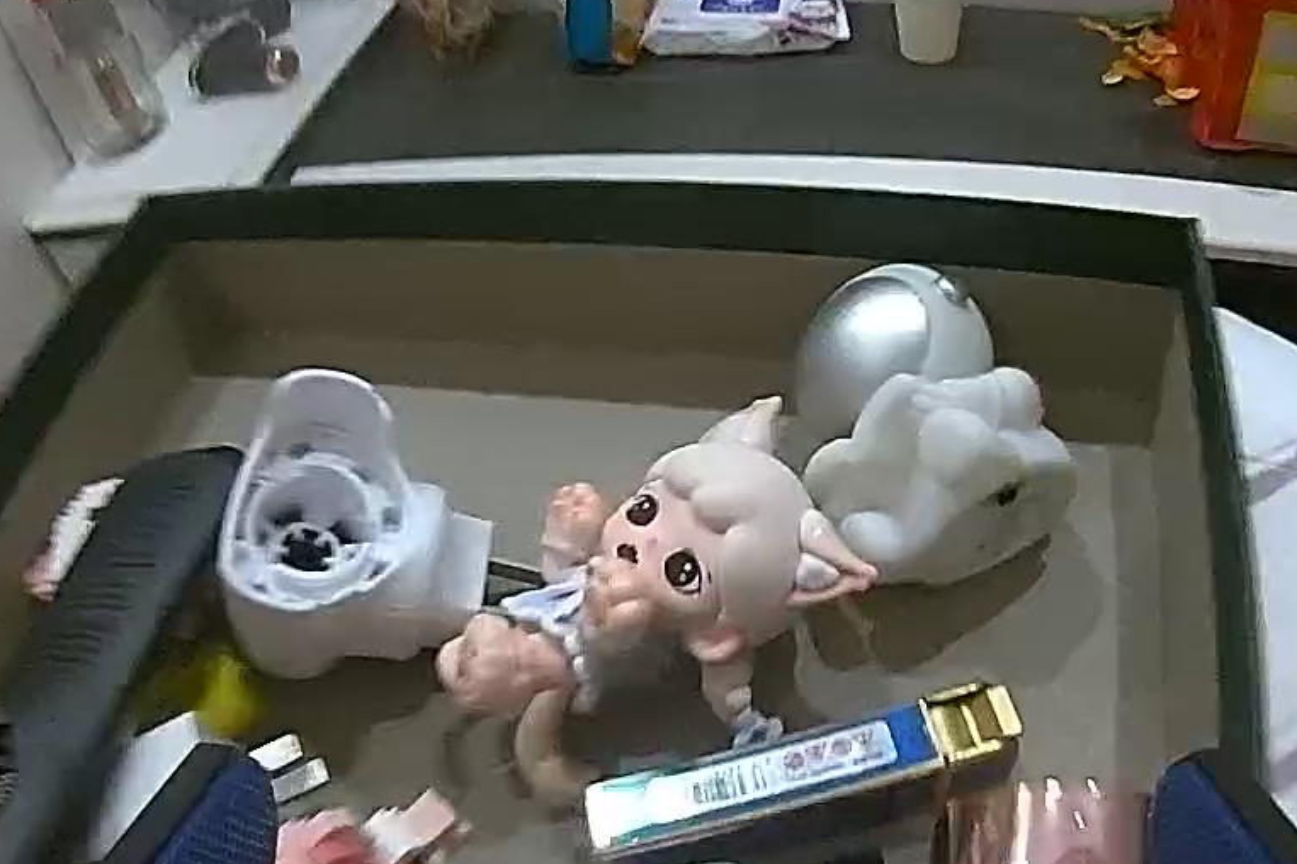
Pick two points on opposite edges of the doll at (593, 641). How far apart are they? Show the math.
Real size: about 7.5 cm
Edge pixels: (459, 701), (837, 535)
Size in pixels = sqrt((837 - 459)^2 + (701 - 535)^2) = 413 px
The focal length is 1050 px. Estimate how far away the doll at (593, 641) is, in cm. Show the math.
Distance = focal length * real size / size in pixels = 1050 * 7.5 / 413 = 19.1 cm
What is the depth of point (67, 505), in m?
0.245
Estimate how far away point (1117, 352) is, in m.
0.234
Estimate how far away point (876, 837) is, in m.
0.189
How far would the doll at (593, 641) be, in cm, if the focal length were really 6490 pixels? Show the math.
Distance = focal length * real size / size in pixels = 6490 * 7.5 / 413 = 117.9 cm
